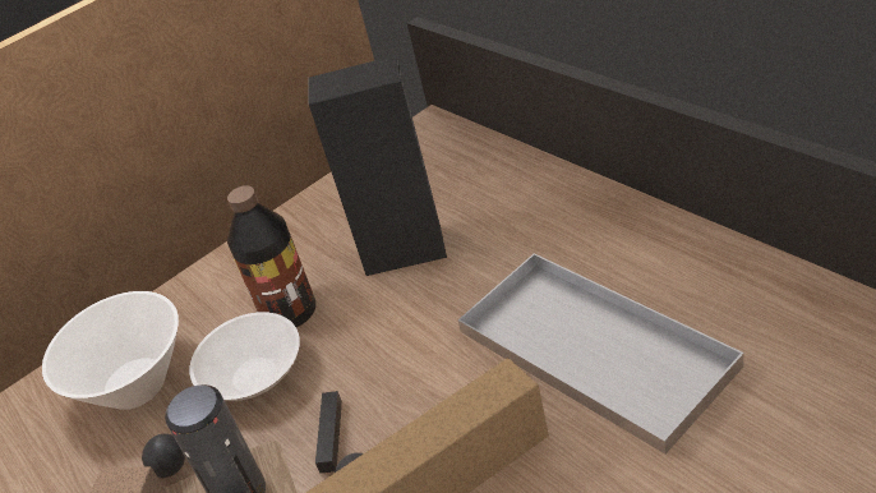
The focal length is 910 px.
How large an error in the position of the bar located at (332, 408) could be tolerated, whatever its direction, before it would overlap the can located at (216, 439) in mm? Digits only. 53
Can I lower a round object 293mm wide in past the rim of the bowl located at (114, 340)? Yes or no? no
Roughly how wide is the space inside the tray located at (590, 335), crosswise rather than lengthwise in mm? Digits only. 121
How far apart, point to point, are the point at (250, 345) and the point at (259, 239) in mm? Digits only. 131
